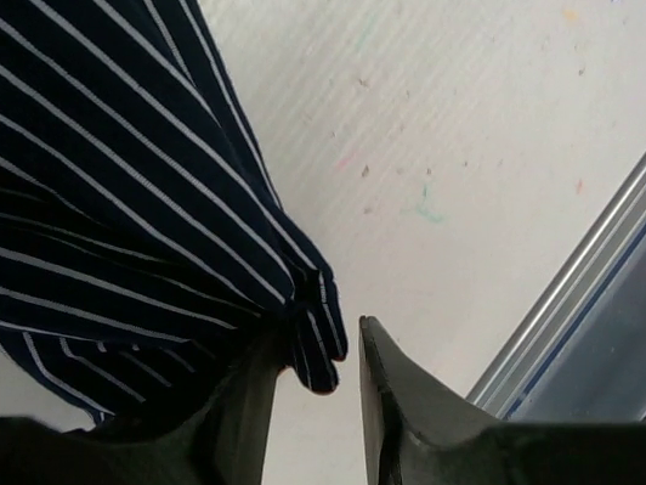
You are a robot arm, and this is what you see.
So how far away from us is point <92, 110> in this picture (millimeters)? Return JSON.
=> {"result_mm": 98}
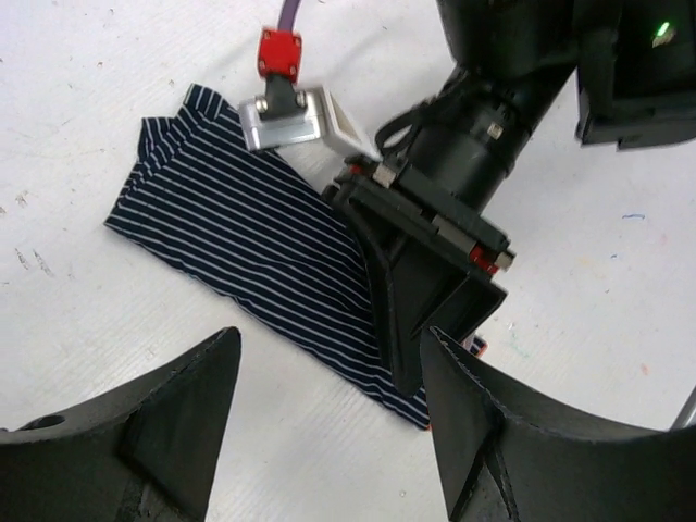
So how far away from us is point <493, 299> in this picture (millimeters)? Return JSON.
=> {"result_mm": 221}
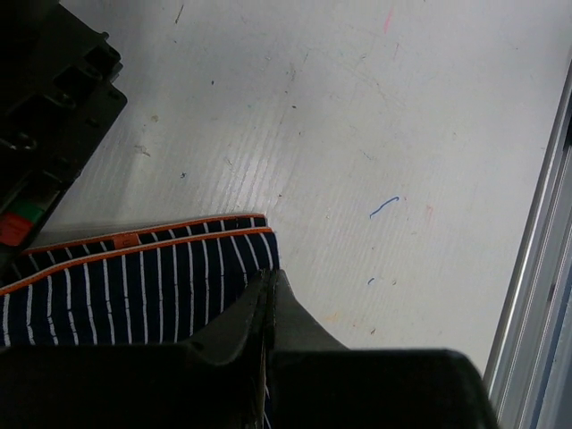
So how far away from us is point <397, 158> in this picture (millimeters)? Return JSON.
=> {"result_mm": 210}
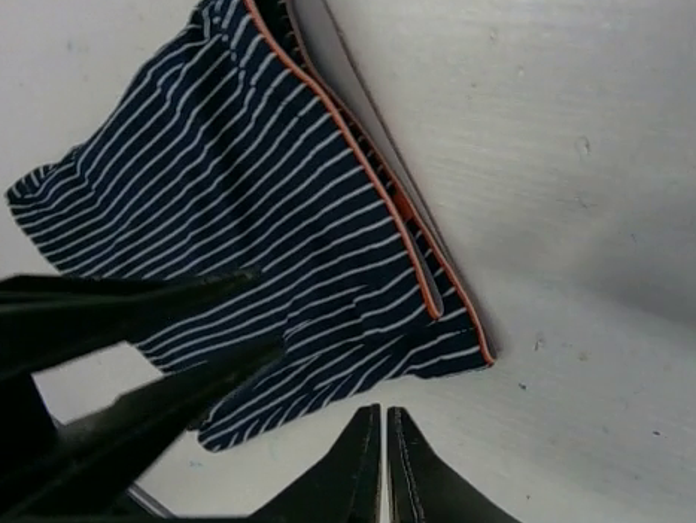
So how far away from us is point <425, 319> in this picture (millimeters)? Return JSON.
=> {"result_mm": 201}
